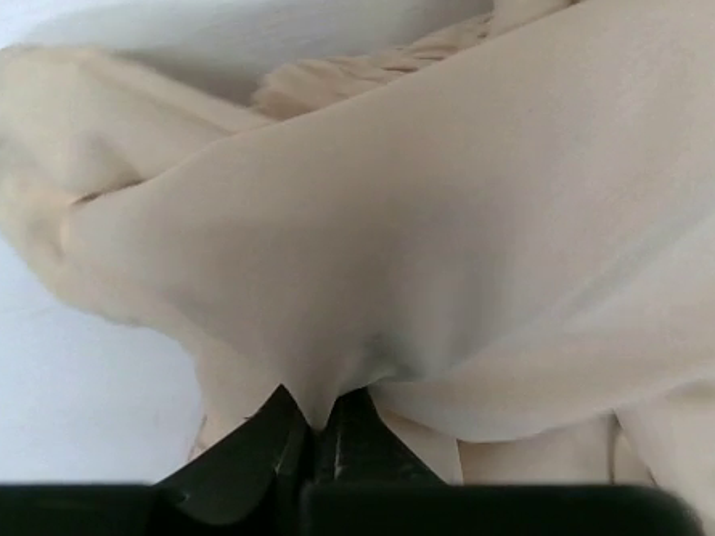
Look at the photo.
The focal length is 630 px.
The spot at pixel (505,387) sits 15.7 centimetres from the camera.
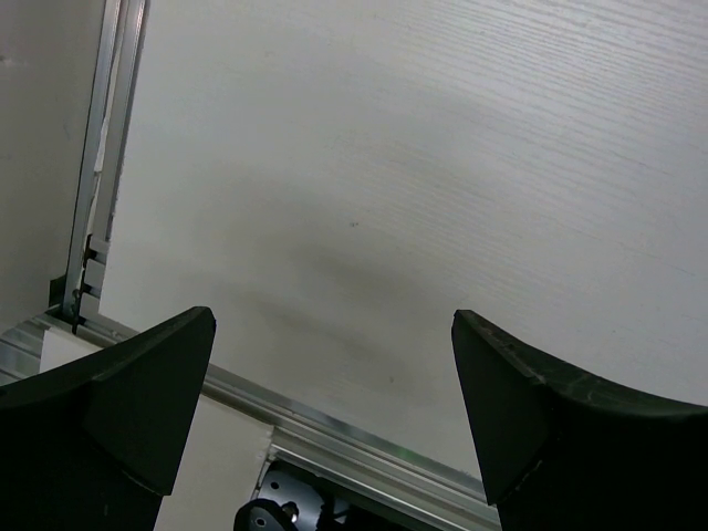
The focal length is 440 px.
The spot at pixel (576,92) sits 21.8 centimetres from the camera.
